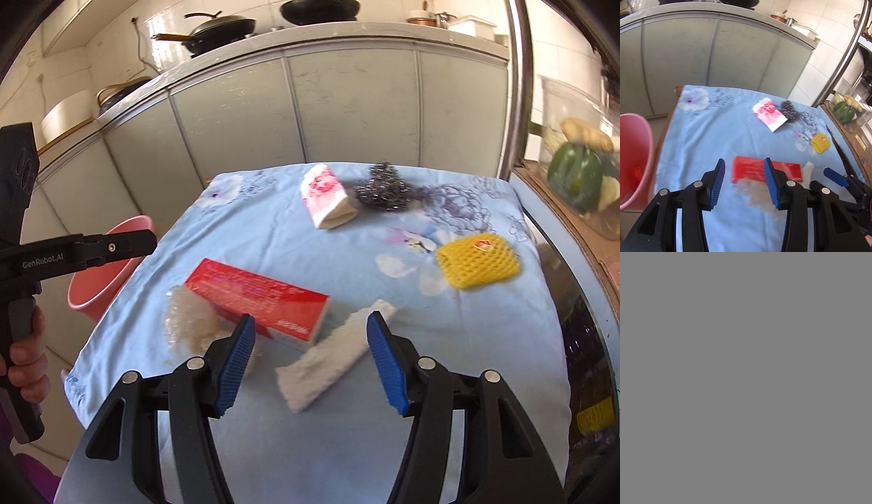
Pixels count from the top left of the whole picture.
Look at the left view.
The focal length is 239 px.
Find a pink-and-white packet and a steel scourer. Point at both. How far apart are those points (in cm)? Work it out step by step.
Pink-and-white packet: pixel (326, 198), depth ≈ 26.3 cm
Steel scourer: pixel (384, 190), depth ≈ 25.0 cm
Gap across the image ≈ 6.5 cm
Depth gap = 26.3 - 25.0 = 1.3 cm
Distance = √(gap across the image² + depth gap²) = √(6.5² + 1.3²) = 6.6 cm
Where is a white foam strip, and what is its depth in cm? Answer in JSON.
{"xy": [333, 357], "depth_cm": 15.0}
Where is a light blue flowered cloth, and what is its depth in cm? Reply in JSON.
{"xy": [271, 252], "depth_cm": 25.3}
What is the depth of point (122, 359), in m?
0.17
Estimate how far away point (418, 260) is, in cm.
21.3
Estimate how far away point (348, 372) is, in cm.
15.2
